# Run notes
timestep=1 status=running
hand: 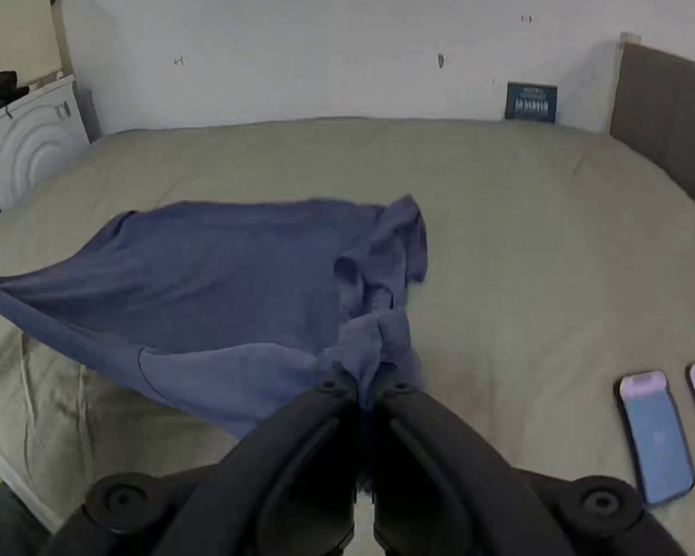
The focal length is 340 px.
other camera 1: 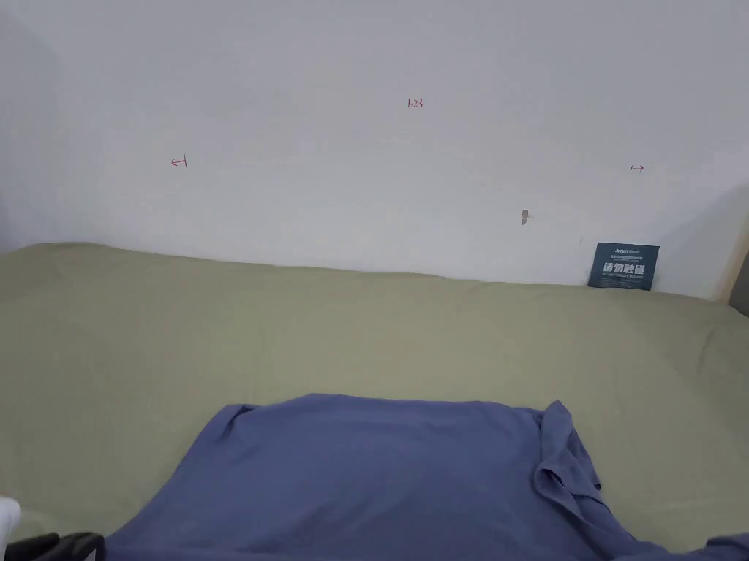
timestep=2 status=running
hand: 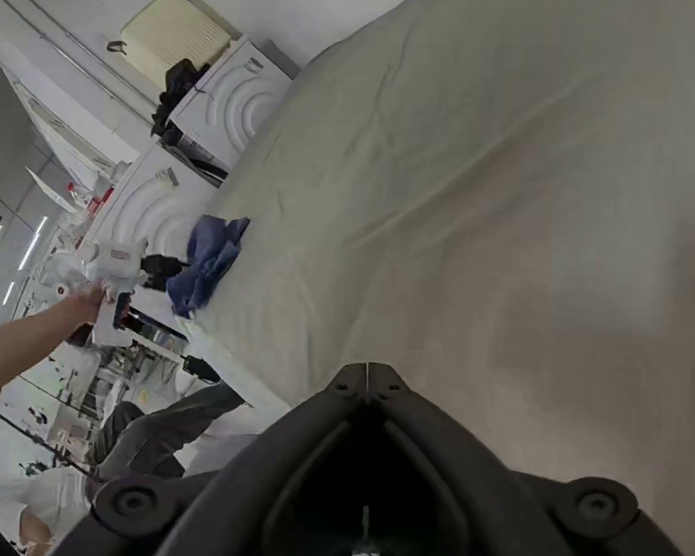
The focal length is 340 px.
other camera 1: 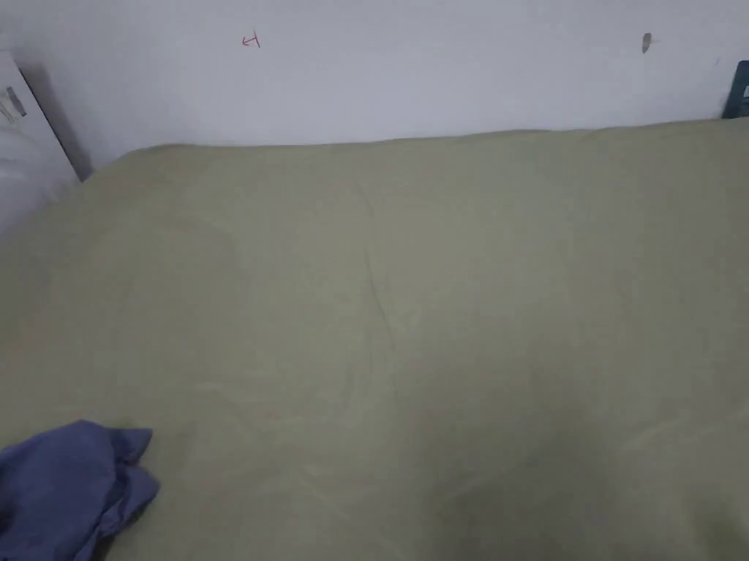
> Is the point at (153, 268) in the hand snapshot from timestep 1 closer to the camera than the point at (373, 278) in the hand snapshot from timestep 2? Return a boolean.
False
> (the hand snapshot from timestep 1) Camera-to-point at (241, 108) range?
109.6 cm
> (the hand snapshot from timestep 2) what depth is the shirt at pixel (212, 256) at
57.6 cm
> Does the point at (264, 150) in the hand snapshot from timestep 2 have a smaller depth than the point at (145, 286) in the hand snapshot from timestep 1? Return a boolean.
False
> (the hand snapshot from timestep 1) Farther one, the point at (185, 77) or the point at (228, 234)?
The point at (185, 77)
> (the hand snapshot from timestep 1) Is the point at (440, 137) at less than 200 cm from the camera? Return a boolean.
True
